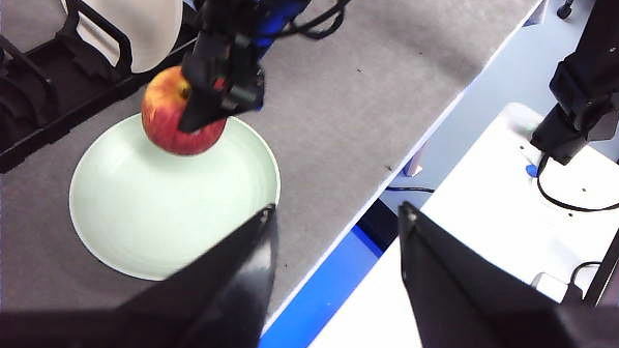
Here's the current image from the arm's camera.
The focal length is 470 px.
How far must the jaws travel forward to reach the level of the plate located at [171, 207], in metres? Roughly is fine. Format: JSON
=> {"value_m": 0.32}
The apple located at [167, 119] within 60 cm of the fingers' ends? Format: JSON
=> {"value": true}
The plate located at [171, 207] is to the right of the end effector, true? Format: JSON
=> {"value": false}
